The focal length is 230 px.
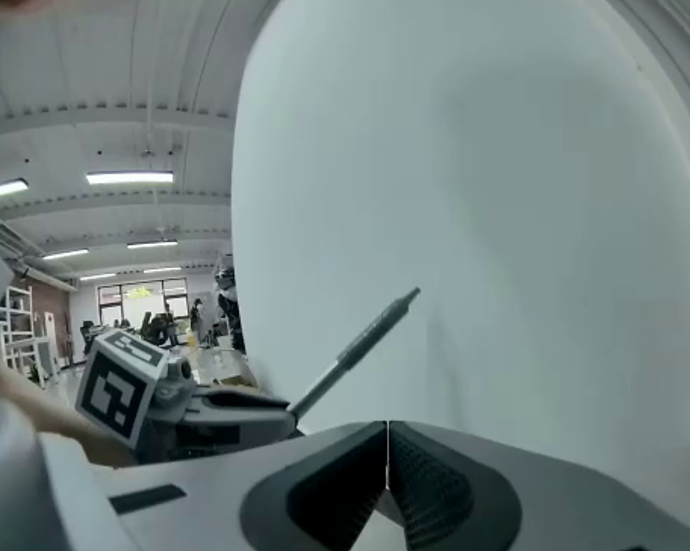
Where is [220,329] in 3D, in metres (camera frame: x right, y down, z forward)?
(-3.054, 1.229, 5.300)

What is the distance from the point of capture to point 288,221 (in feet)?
2.060

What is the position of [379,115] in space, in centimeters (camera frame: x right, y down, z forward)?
(4.5, -26.3, 33.7)

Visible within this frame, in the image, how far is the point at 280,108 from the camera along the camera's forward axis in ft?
2.287

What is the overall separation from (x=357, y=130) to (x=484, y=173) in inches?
10.25

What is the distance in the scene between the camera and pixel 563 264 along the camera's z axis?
151 mm

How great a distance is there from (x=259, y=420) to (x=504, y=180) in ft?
1.091

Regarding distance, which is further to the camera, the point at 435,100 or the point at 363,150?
the point at 363,150

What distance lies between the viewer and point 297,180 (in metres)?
0.577

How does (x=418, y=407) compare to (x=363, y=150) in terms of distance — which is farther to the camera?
(x=363, y=150)

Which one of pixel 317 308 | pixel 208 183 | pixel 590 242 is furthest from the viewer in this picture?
pixel 208 183

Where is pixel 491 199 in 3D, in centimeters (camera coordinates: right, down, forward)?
(15.1, -8.6, 20.7)

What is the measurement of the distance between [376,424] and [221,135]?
3676 mm

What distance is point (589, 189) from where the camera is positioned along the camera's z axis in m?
0.127

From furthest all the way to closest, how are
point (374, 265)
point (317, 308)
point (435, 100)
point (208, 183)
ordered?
point (208, 183) → point (317, 308) → point (374, 265) → point (435, 100)

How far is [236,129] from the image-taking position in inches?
51.23

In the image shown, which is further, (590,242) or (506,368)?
(506,368)

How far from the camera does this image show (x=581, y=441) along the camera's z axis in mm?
118

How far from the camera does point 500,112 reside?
0.610ft

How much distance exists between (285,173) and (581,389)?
2.501ft

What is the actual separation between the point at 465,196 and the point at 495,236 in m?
0.060

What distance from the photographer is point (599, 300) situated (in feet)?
0.403

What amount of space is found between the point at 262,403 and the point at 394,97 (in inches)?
17.80
